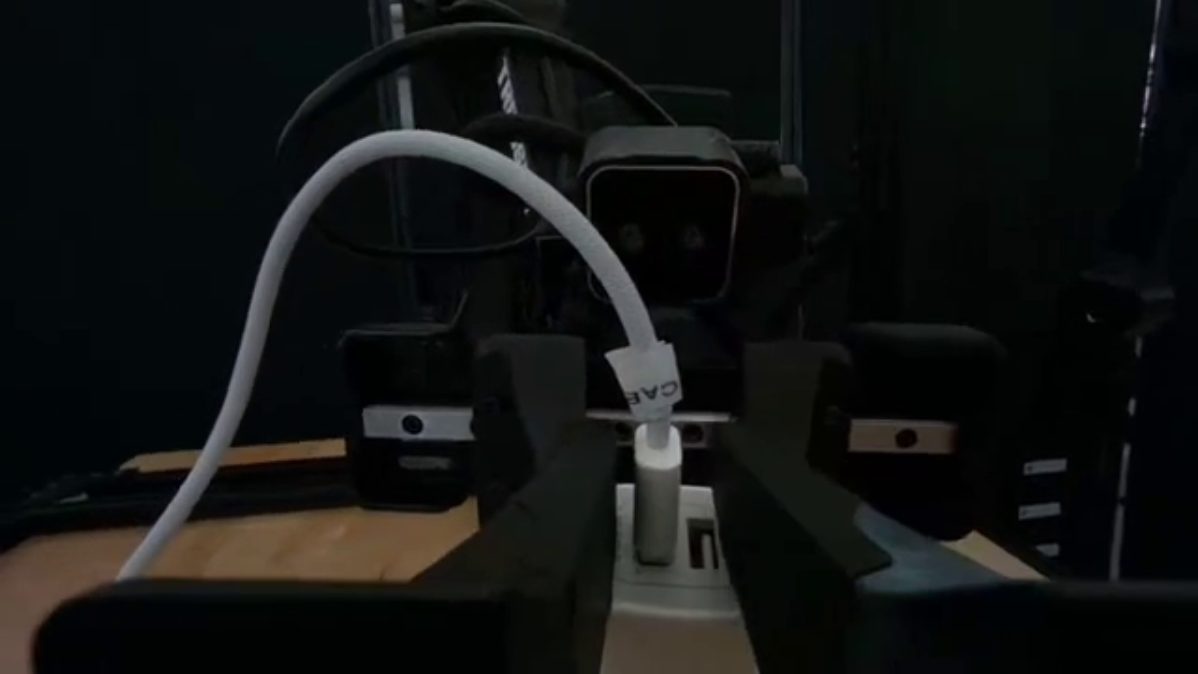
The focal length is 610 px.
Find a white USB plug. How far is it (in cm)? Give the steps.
Location: (654, 491)
Edge pixels: (658, 424), (658, 564)
Span in pixels = 564 - 424 = 140 px
Physical span ≈ 2.4 cm
Distance = focal length · physical span / span in pixels = 610 · 2.4 / 140 = 10.5 cm
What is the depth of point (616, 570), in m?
0.10
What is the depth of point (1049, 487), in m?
0.65
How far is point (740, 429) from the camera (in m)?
0.10
